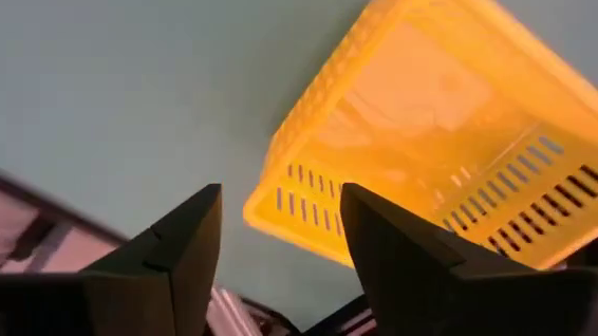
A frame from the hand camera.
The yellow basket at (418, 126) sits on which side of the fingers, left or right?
Right.
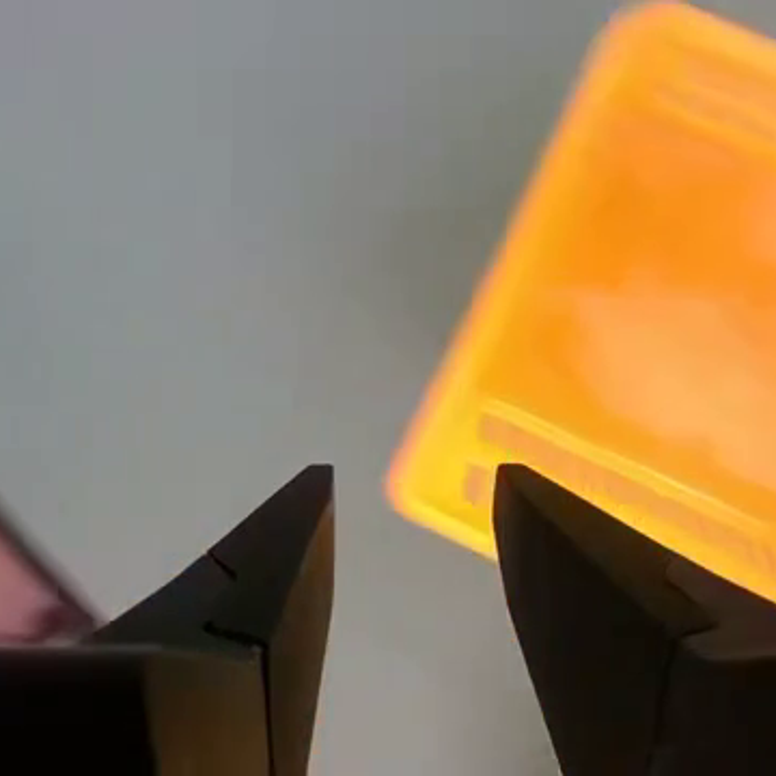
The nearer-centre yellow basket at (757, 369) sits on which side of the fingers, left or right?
Right.
